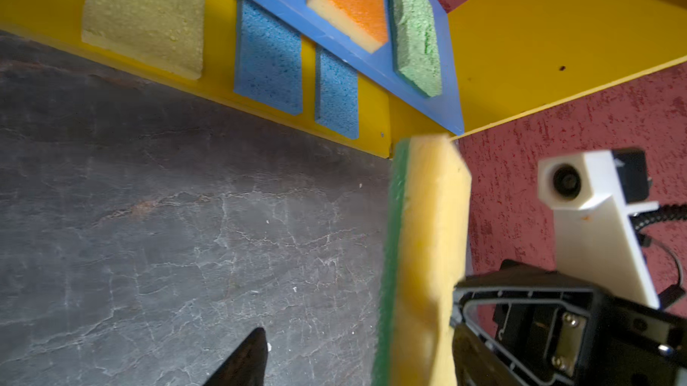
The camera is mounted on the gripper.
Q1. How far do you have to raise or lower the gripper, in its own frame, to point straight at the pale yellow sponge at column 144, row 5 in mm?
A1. It's 123 mm up.

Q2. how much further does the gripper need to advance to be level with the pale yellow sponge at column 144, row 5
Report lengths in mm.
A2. 189 mm from the fingertips.

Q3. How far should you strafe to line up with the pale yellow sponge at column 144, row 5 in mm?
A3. Roughly 177 mm to the left for the pale yellow sponge at column 144, row 5.

